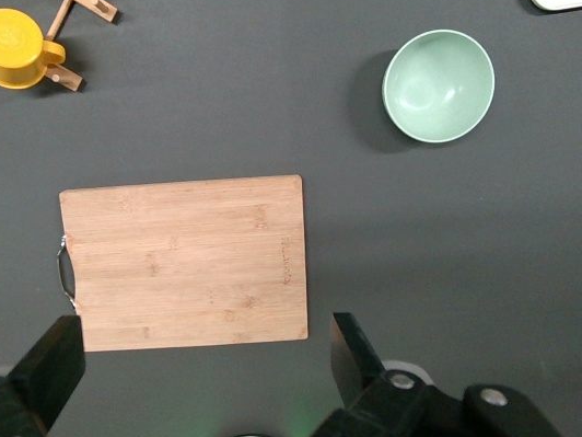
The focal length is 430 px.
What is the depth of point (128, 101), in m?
0.569
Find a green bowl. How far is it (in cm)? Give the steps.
Pixel: (440, 78)
Edges: (401, 48), (476, 123)
Span in the image = sqrt((476 - 401)^2 + (123 - 48)^2) = 106 px
Real span ≈ 13.2 cm
Depth = focal length * real span / span in the image = 430 * 13.2 / 106 = 53.5 cm
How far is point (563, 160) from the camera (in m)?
0.580
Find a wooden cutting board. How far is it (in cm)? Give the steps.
Pixel: (184, 263)
Edges: (73, 271), (305, 256)
Span in the image = sqrt((305 - 73)^2 + (271 - 256)^2) = 232 px
Real span ≈ 32.6 cm
Depth = focal length * real span / span in the image = 430 * 32.6 / 232 = 60.4 cm
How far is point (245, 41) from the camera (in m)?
0.556
